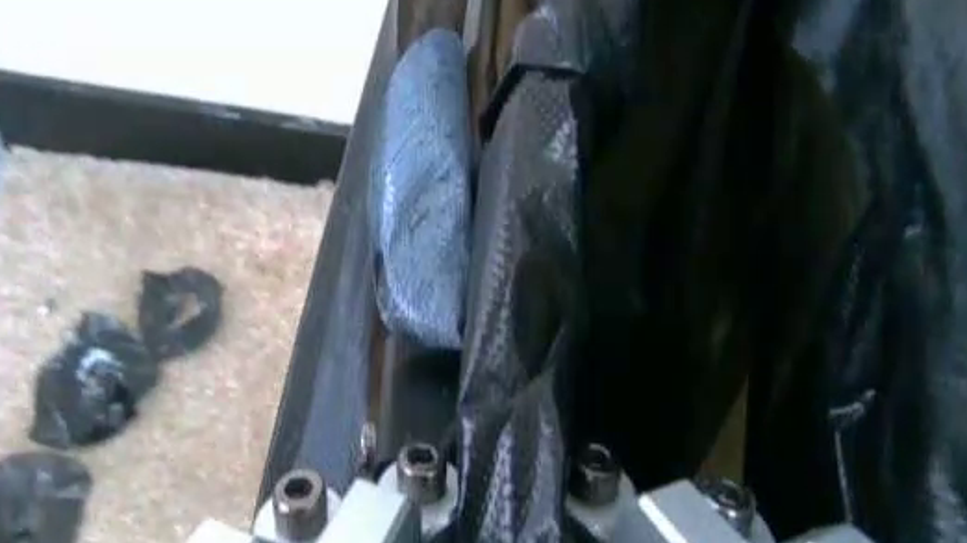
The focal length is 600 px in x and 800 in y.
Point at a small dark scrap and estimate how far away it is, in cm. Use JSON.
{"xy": [176, 303], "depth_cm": 45.2}
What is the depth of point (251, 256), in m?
0.481
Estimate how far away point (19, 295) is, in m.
0.439
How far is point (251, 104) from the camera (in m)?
0.480
